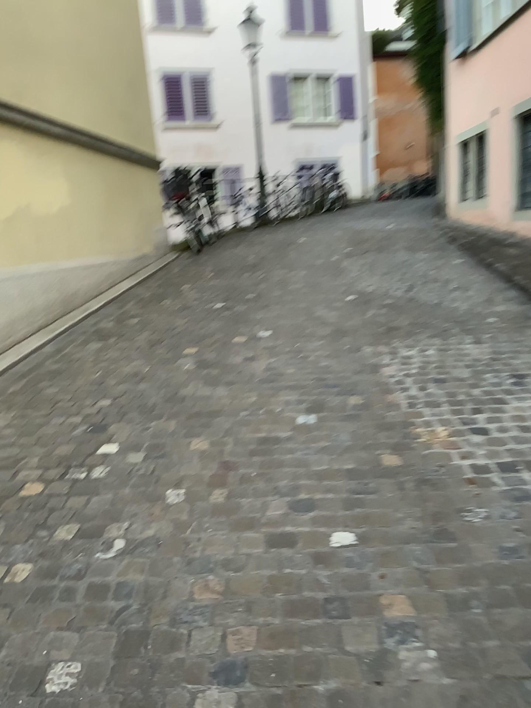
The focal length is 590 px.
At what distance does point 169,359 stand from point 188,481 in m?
1.57

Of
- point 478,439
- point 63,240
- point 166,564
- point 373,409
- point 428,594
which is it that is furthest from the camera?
point 63,240

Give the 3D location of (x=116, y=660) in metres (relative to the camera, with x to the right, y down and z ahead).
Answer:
(-0.39, 0.83, 1.56)

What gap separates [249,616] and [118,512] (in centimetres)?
76

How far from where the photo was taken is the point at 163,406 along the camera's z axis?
10.4 feet

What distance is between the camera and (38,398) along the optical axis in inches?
132

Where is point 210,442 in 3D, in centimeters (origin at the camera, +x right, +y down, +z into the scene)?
(-25, 45, 273)

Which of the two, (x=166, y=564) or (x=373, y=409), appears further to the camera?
(x=373, y=409)

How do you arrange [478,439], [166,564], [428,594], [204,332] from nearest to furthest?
1. [428,594]
2. [166,564]
3. [478,439]
4. [204,332]

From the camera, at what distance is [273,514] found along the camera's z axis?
7.07 feet

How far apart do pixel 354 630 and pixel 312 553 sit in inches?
13.8

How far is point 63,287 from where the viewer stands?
4840 mm

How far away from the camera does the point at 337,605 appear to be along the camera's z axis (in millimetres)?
1699

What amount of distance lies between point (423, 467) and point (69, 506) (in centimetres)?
142

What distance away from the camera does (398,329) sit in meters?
4.25

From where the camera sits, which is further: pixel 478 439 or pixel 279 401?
pixel 279 401

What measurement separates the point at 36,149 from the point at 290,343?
254 cm

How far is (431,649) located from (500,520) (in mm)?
660

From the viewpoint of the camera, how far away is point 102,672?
1.53 m

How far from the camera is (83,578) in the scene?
1880 millimetres

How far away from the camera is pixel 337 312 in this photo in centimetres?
477

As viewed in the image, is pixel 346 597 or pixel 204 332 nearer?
pixel 346 597

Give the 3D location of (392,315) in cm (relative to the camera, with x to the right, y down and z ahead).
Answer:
(101, -24, 461)
